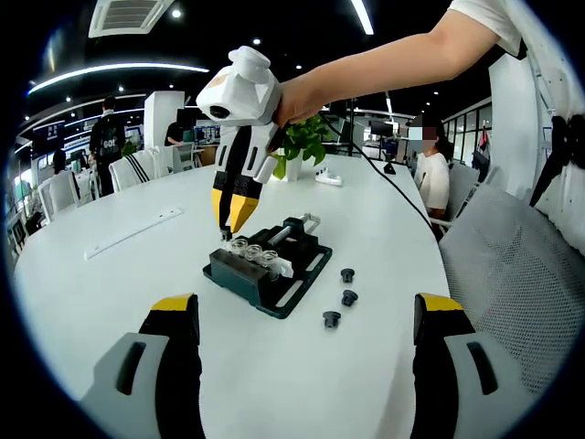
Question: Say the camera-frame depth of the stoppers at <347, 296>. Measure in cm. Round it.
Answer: 20 cm

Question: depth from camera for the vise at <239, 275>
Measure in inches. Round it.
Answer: 7 in

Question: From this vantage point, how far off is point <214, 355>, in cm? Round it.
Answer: 13 cm

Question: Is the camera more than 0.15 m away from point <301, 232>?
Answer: yes

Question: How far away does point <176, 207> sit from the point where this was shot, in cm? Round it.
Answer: 46 cm

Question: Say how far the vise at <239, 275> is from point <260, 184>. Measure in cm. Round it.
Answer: 10 cm

